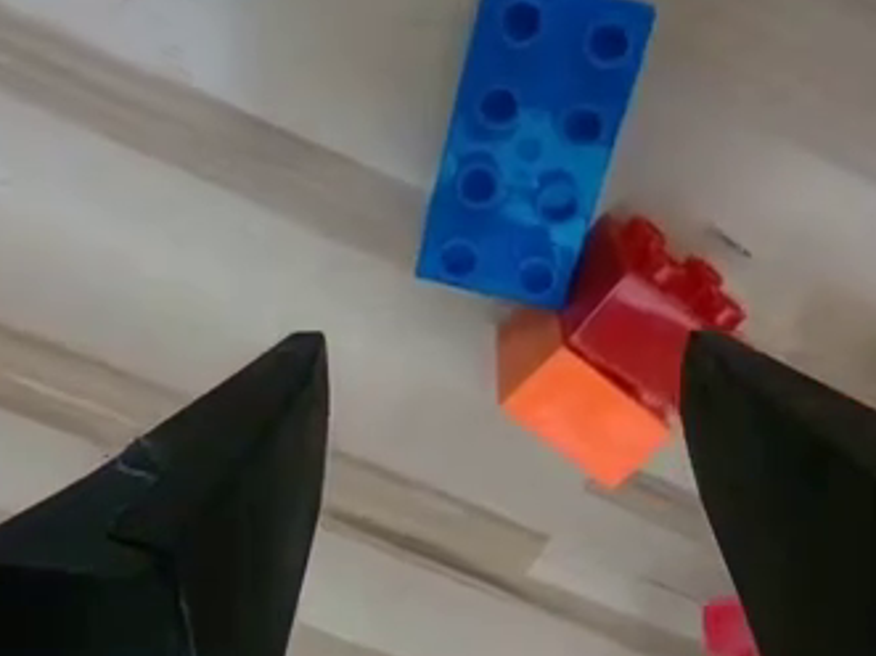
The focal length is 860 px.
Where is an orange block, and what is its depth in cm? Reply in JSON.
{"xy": [567, 403], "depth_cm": 17.5}
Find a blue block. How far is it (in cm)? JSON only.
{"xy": [562, 33], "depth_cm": 15.7}
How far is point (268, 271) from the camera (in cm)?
20.0
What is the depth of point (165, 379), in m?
0.212
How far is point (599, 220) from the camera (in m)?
0.190
